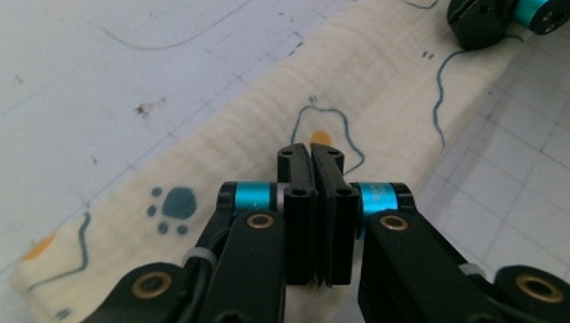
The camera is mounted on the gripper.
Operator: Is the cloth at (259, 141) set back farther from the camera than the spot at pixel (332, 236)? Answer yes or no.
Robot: yes
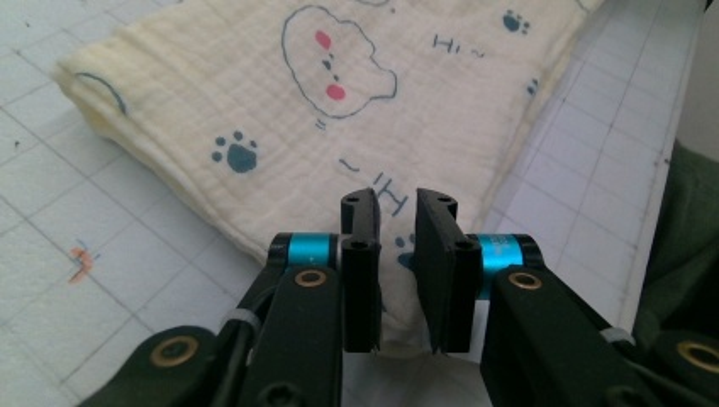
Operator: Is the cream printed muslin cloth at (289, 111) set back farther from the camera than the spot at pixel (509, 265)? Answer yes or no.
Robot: yes
